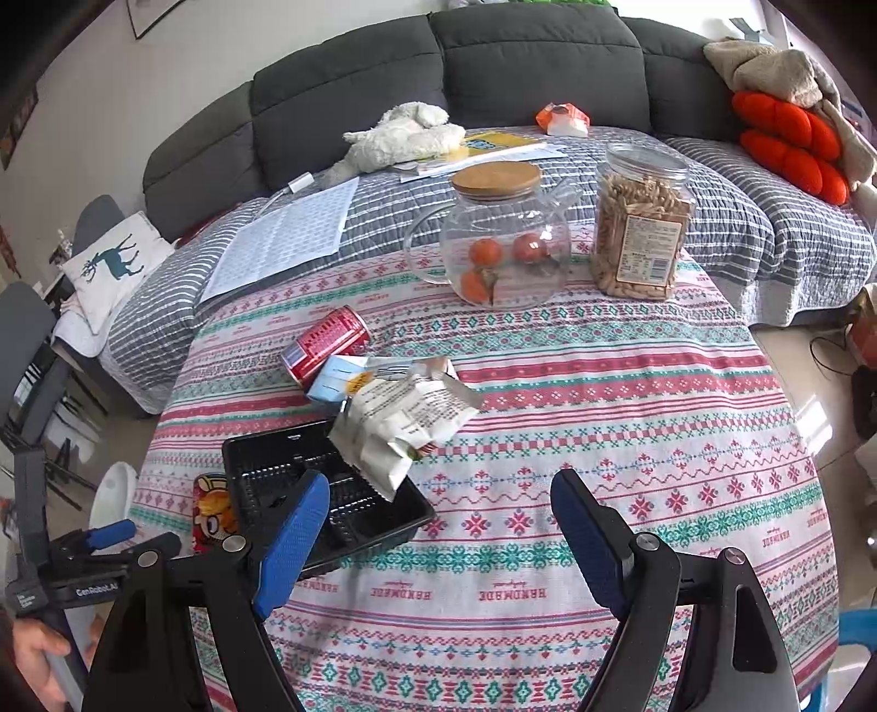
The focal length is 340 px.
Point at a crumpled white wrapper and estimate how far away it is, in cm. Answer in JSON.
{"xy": [400, 422], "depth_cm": 21.4}
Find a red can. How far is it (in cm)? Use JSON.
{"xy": [326, 343], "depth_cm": 29.9}
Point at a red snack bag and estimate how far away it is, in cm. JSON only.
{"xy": [211, 510], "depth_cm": 20.8}
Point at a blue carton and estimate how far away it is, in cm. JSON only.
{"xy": [340, 378], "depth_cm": 27.9}
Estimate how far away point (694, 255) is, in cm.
40.0
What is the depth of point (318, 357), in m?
0.296
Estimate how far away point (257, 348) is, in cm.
39.4
